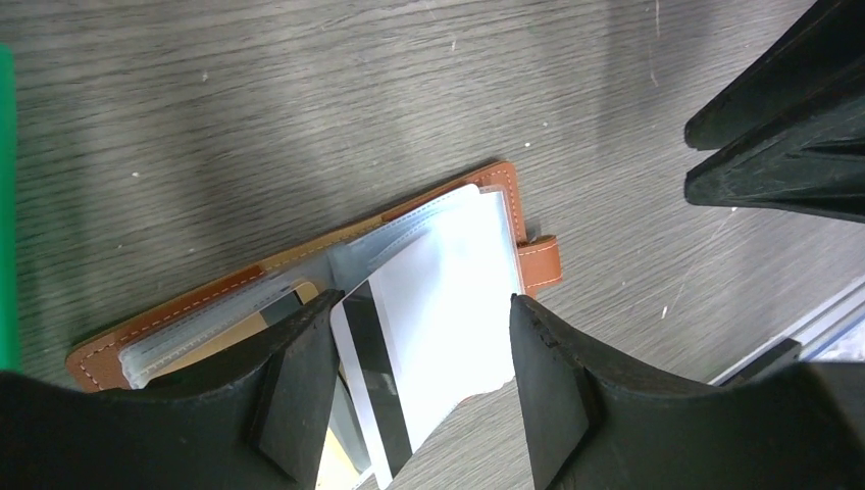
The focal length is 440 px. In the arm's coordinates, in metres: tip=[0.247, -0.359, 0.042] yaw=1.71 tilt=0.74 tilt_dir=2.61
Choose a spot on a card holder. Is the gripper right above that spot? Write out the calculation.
Card holder: pixel (94, 368)
Where the gripper would land: (415, 293)
Error right in the picture ~ -0.096 m
Error up in the picture ~ -0.009 m
Picture right, in the arm's axes = (cos(yaw), sin(yaw)) = (cos(1.71), sin(1.71)) = (-0.139, 0.990)
Picture up, in the arm's axes = (-sin(yaw), cos(yaw)) = (-0.990, -0.139)
Move = error right * picture right + error up * picture up = -0.096 * (-0.139, 0.990) + (-0.009) * (-0.990, -0.139) = (0.022, -0.094) m
New position = tip + move = (0.247, -0.359) + (0.022, -0.094) = (0.269, -0.453) m
Length of the move = sqrt(0.022**2 + (-0.094)**2) = 0.097 m
Lined up (within 0.02 m)? 0.097 >= 0.02, so no
